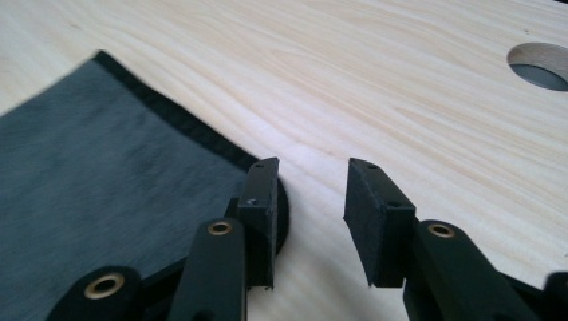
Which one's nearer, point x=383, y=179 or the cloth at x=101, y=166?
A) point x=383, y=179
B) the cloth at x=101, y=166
A)
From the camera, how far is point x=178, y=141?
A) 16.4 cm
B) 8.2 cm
A)
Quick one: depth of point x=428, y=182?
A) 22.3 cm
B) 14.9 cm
B)
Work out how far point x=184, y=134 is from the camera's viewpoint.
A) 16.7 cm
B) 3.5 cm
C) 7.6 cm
A)
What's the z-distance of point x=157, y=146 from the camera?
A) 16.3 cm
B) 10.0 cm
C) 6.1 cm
A)
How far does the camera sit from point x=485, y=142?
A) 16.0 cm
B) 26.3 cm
A)
